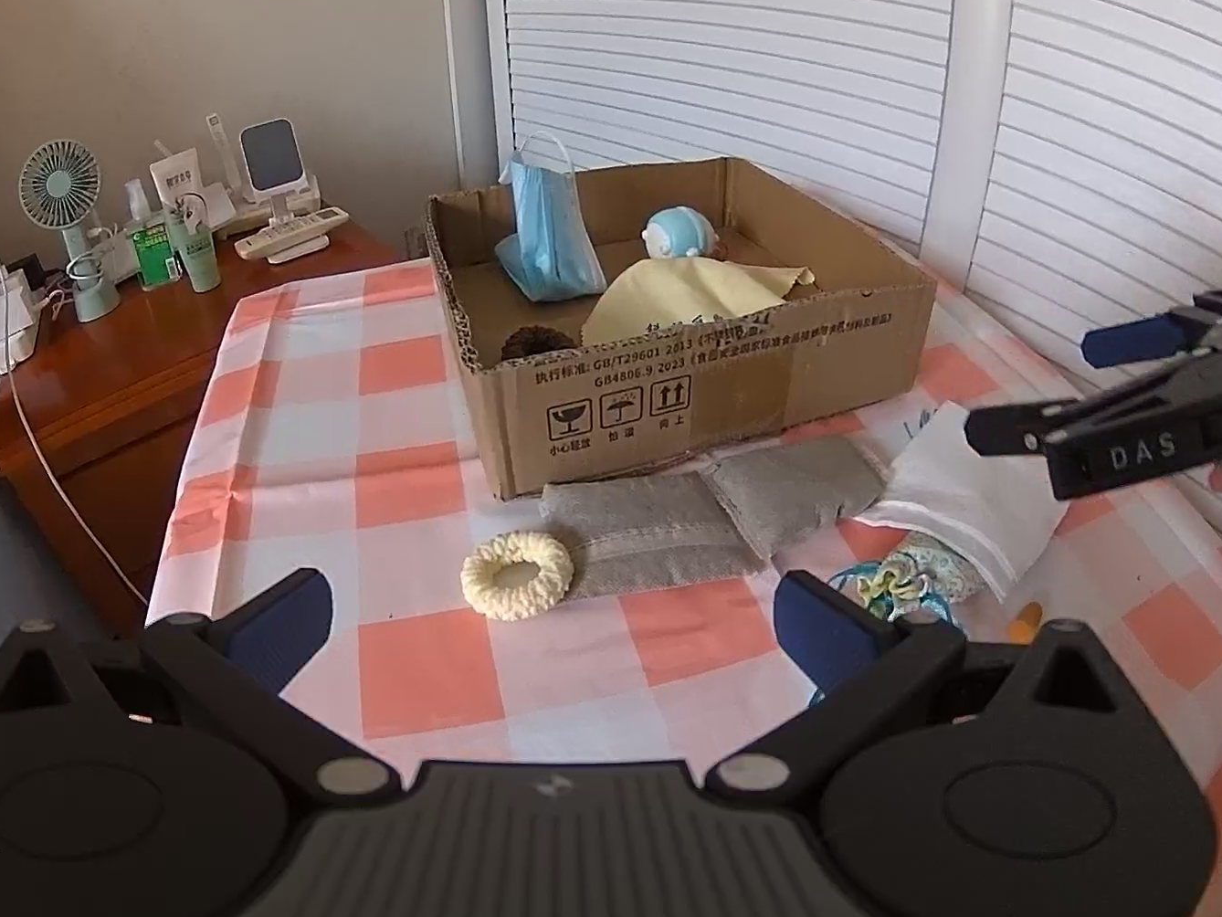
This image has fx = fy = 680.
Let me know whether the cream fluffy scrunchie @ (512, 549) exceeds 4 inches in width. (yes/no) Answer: no
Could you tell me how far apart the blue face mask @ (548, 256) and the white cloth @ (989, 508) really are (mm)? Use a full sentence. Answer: The real-world distance between the blue face mask @ (548, 256) and the white cloth @ (989, 508) is approximately 293 millimeters.
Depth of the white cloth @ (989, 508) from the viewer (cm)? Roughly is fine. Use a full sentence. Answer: Seen from the camera, the white cloth @ (989, 508) lies at a depth of 27 centimeters.
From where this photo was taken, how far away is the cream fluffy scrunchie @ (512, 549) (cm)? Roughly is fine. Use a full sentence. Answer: The cream fluffy scrunchie @ (512, 549) is at a depth of 29 centimeters.
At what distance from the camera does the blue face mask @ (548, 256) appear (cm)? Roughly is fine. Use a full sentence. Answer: The blue face mask @ (548, 256) lies at roughly 42 centimeters from the camera.
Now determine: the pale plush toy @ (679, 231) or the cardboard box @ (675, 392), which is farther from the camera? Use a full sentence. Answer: Depth comparison of the pale plush toy @ (679, 231) and the cardboard box @ (675, 392): the farther is the pale plush toy.
